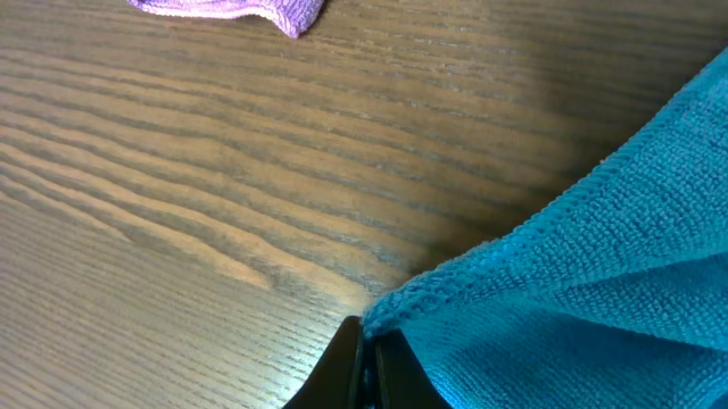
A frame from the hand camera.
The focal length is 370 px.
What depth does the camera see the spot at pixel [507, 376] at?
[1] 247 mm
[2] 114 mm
[2] 114 mm
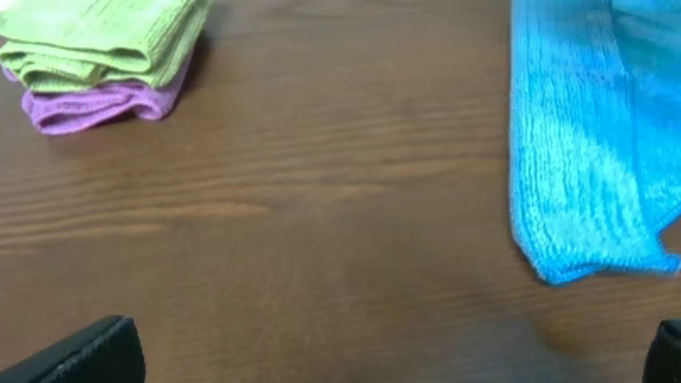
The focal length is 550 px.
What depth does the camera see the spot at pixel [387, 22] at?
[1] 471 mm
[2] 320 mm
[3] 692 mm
[1] 471 mm
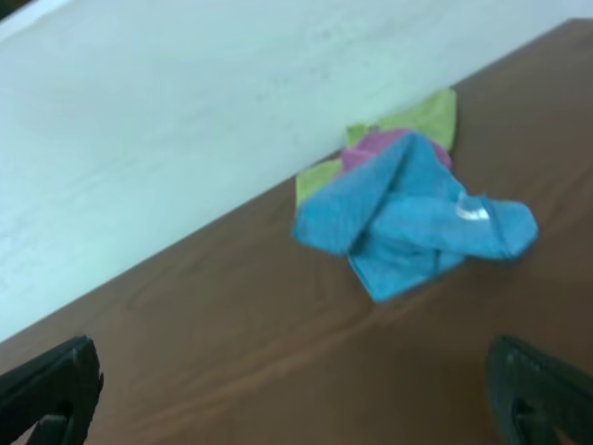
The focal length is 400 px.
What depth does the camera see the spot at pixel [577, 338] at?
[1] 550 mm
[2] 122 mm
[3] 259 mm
[3] 259 mm
